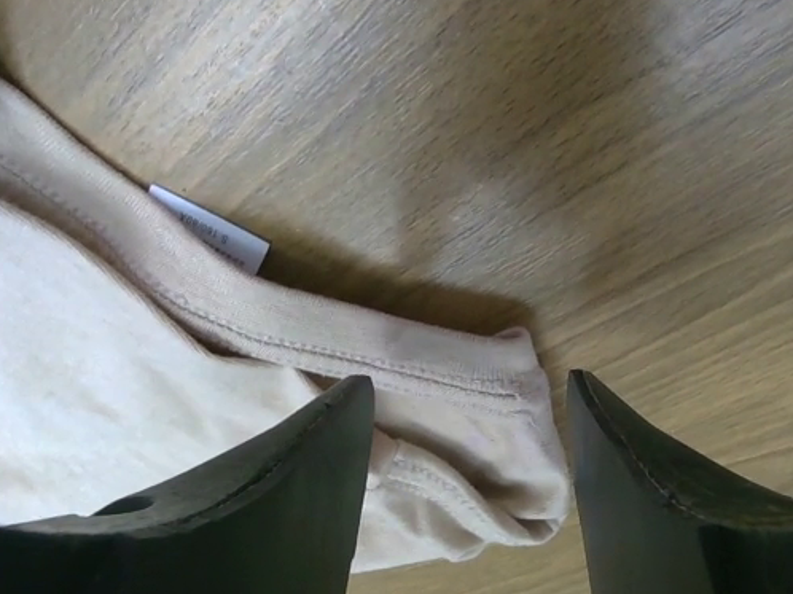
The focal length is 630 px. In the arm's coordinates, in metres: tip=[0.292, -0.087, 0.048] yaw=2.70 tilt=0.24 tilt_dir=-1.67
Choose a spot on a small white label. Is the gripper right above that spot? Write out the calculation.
Small white label: at (207, 230)
Where the gripper would land: (475, 337)
Gap right in the picture ≈ -0.065 m
Gap up in the picture ≈ 0.028 m
Picture right, in the arm's axes = (cos(yaw), sin(yaw)) = (cos(2.70), sin(2.70)) = (-0.904, 0.427)
Picture up, in the arm's axes = (-sin(yaw), cos(yaw)) = (-0.427, -0.904)
Move = gap right × picture right + gap up × picture up = -0.065 × (-0.904, 0.427) + 0.028 × (-0.427, -0.904) = (0.047, -0.053) m
Target = tip + move = (0.292, -0.087) + (0.047, -0.053) = (0.339, -0.140) m
Distance to move = √(0.047² + (-0.053)²) = 0.071 m
Lined up (within 0.02 m)? 0.071 ≥ 0.02, so no
